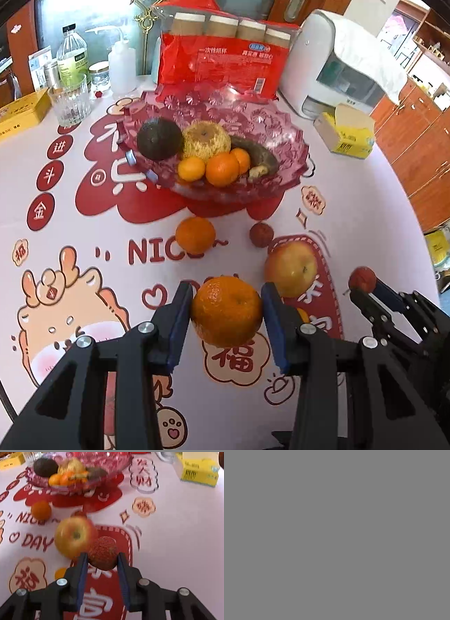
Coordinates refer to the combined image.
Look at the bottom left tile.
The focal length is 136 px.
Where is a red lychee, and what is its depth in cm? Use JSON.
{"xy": [103, 553], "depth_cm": 10.8}
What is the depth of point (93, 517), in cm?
26.7
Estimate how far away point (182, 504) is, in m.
0.271
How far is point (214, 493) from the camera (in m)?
0.291
